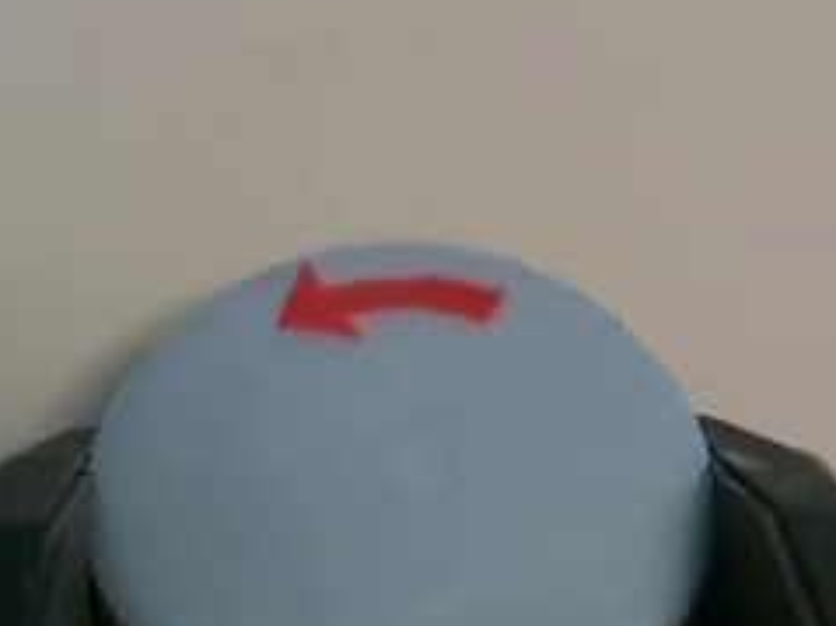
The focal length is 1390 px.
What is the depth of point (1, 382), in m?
0.14
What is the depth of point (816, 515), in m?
0.10
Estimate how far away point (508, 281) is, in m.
0.13
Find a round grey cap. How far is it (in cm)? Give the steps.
Position in the image: (400, 515)
Opposite edges: (92, 529), (704, 529)
Size in the image = 704 - 92 = 612 px
True size ≈ 4.9 cm
Depth = focal length · true size / size in the image = 1390 · 4.9 / 612 = 11.1 cm
